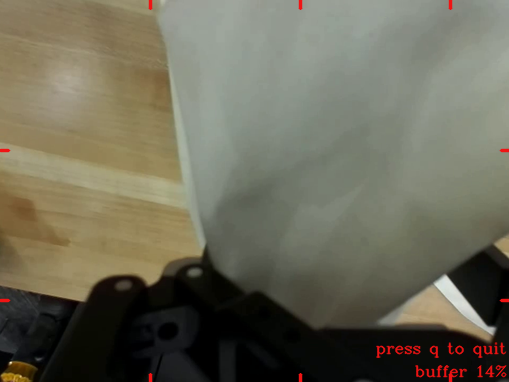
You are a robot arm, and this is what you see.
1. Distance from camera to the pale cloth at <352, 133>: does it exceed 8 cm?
yes
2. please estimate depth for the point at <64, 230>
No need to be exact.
31 cm
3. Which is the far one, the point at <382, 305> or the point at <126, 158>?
the point at <126, 158>
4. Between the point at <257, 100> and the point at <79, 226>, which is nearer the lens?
the point at <257, 100>
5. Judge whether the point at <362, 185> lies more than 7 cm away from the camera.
yes
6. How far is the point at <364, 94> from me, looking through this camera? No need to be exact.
17 cm
